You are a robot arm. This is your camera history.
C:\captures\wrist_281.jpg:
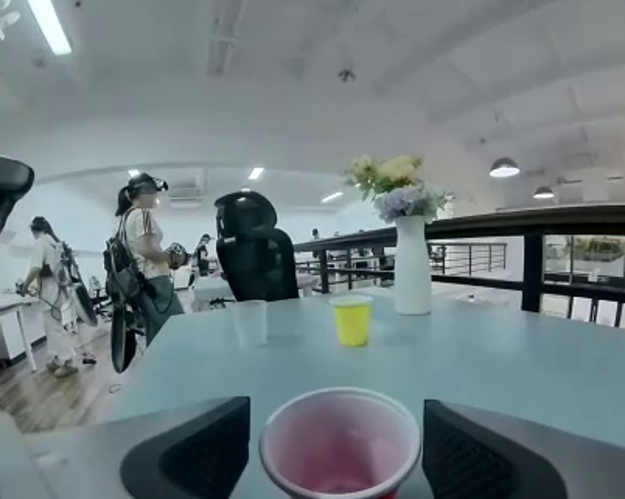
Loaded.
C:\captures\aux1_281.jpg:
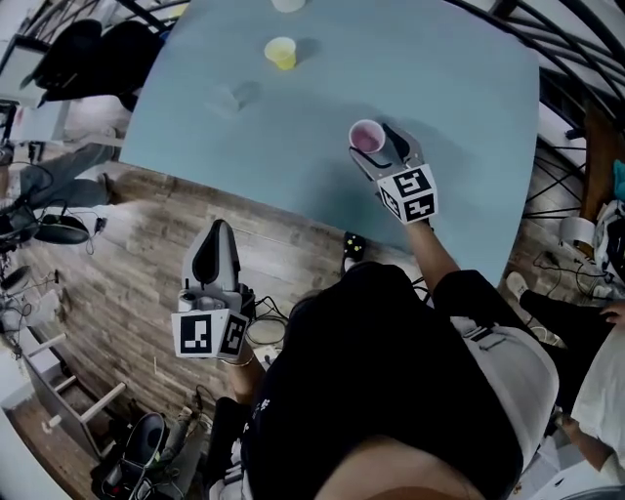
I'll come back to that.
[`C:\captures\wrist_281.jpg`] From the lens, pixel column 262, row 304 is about 43.4 centimetres away.
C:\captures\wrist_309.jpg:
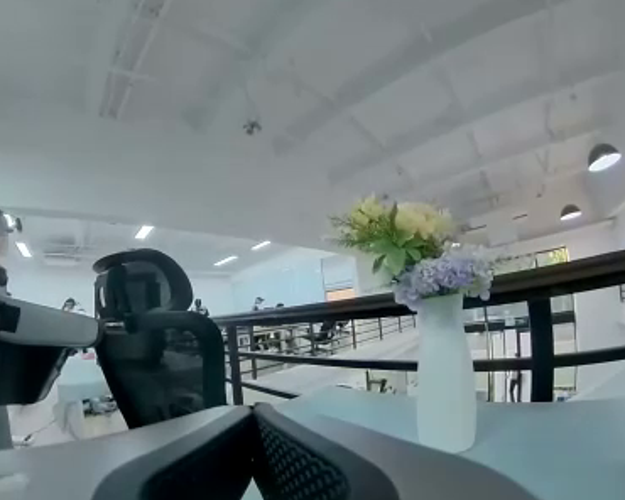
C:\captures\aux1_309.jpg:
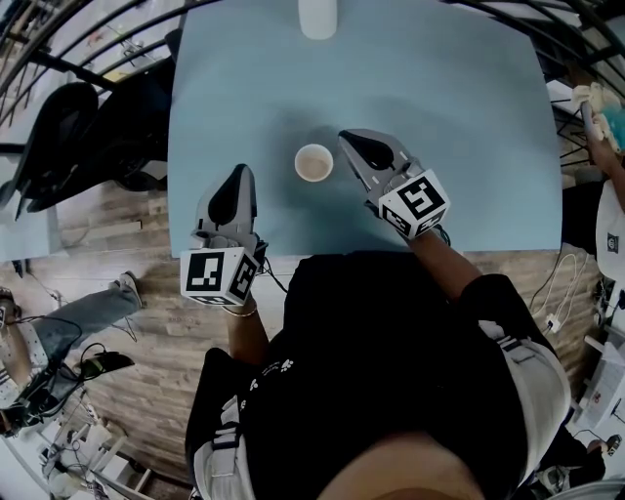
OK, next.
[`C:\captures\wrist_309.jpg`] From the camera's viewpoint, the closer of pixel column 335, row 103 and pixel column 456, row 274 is pixel column 456, row 274.
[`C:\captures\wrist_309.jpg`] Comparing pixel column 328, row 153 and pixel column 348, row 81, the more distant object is pixel column 328, row 153.
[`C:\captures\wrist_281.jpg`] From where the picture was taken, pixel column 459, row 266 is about 470.2 centimetres away.
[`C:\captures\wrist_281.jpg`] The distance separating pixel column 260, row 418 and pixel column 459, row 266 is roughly 561.2 centimetres.
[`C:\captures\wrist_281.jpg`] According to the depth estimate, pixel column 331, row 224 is 539.5 centimetres from the camera.
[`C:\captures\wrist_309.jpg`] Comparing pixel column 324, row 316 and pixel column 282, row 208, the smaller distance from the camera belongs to pixel column 324, row 316.
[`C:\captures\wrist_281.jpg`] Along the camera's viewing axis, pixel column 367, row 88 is 356.9 centimetres out.
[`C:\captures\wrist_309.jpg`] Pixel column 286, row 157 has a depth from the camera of 421.8 centimetres.
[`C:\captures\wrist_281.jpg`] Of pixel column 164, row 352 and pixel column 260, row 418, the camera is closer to pixel column 260, row 418.
